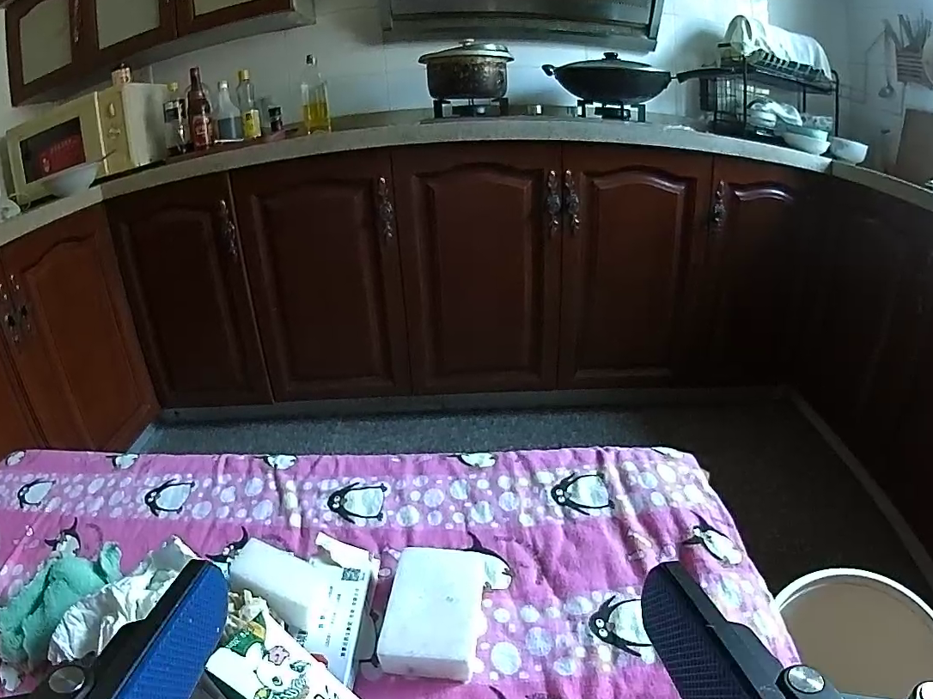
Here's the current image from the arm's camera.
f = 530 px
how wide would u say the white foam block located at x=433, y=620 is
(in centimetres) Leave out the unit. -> 5.9
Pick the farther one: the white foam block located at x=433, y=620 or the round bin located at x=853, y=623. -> round bin
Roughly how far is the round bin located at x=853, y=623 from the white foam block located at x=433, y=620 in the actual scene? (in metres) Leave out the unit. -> 0.480
